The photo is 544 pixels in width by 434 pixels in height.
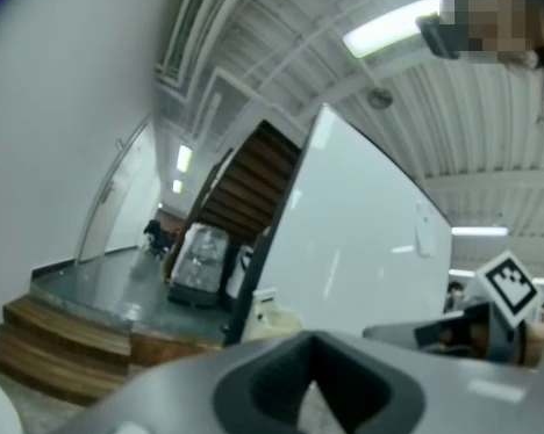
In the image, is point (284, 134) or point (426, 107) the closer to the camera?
point (426, 107)

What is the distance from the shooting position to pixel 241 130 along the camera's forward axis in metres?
2.433

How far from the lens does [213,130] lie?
2809 millimetres

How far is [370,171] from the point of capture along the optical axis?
644 millimetres

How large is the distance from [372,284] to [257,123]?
7.485ft

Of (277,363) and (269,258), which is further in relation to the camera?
(269,258)

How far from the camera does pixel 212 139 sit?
3029mm

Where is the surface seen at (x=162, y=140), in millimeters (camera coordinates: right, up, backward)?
(-2243, 1561, -3341)

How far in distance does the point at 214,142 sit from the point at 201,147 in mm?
393

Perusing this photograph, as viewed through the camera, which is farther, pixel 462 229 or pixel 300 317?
pixel 462 229

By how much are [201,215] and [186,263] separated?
41.21 inches

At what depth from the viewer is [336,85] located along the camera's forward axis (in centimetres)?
148.8

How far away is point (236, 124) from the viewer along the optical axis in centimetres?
234.9

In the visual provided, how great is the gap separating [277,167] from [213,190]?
3.587 ft

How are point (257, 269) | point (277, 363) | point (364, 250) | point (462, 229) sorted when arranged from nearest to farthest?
point (277, 363)
point (257, 269)
point (364, 250)
point (462, 229)

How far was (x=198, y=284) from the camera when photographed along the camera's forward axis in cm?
226.5

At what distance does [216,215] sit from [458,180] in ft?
12.443

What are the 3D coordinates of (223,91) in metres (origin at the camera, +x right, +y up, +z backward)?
(-0.654, 1.583, -2.043)

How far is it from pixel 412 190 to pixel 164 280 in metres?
3.495

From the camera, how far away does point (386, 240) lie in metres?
0.598

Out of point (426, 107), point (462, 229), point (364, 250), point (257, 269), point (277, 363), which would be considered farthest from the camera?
point (462, 229)

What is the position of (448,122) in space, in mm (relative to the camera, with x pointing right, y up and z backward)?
(1686, 1071, -1145)

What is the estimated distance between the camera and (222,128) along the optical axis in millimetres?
2684
